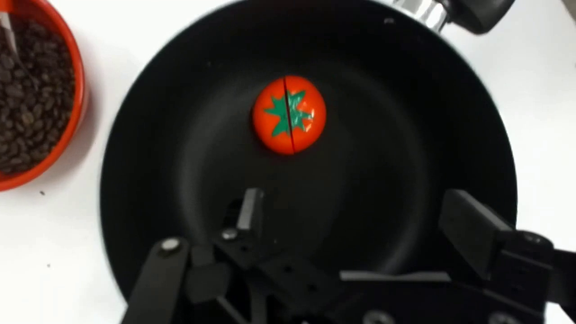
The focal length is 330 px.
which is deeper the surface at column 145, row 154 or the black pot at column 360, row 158 black pot at column 360, row 158
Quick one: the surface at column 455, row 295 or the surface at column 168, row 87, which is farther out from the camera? surface at column 168, row 87
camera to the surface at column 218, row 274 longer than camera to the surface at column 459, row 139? No
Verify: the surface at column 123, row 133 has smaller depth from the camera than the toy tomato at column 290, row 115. Yes
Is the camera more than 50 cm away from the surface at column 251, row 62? No
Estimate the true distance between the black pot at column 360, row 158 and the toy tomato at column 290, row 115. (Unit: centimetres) 8.1
